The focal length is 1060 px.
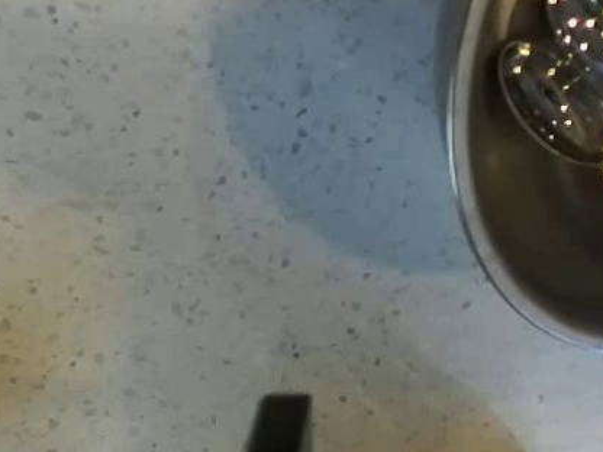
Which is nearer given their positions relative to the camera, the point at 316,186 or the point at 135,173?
the point at 135,173

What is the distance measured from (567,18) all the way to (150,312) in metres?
0.17

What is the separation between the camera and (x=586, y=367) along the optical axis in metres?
0.44

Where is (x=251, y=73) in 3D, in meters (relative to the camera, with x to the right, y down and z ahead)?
(-0.014, -0.046, 0.328)

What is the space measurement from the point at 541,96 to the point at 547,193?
0.04 m

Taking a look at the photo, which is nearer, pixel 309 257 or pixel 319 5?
pixel 319 5

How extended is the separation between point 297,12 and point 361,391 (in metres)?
0.15

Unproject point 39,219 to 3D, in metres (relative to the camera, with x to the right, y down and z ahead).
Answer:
(-0.076, -0.001, 0.322)

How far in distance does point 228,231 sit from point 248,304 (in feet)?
0.10

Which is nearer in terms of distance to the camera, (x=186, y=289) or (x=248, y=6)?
(x=248, y=6)

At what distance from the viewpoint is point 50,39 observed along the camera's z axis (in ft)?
0.99

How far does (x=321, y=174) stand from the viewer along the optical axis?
352 millimetres

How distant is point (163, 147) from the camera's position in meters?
0.33

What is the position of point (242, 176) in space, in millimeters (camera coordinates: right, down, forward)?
(-18, -15, 341)

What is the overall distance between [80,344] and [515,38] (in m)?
0.17

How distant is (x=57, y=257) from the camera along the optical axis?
12.92 inches

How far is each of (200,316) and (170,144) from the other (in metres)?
0.06

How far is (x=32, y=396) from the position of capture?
345 mm

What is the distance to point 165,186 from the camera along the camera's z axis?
0.33 m

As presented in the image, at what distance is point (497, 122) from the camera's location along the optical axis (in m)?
0.36

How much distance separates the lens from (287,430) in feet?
0.46
